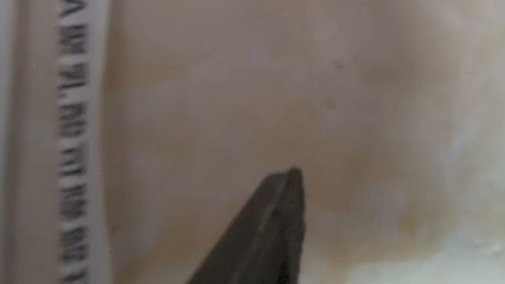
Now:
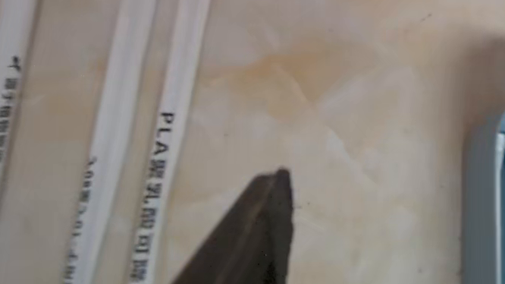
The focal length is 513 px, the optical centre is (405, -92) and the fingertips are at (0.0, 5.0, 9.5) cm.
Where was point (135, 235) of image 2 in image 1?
[55, 149]
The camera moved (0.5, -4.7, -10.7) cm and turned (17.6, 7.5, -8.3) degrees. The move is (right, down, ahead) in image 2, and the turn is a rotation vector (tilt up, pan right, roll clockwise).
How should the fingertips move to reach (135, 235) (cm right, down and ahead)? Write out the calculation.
Match in image 1: (55, 149)
Lens distortion: small
Without the rotation = (55, 149) rotated by (-17.6, -7.5, 8.3) degrees = (-214, 348)
Shift in x = -214 - 135 = -349 px
Pixels from centre = -214 - 405 = -619 px
Depth = (focal length × move right - pixels from centre × move ahead) / shift = (513 × 0.5 - (-619) × (-10.7)) / (-349) = (256.5 - 6623.3) / (-349) = -6366.8 / (-349) = 18.2 cm
Right of the camera ≈ -9.6 cm
Down from the camera ≈ 10.9 cm
Offset = (right, down, depth) - fingertips = (-9.6, 10.9, 18.2) - (0.0, 5.0, 9.5) = (-9.6, 5.9, 8.7) cm
Between the fingers? no
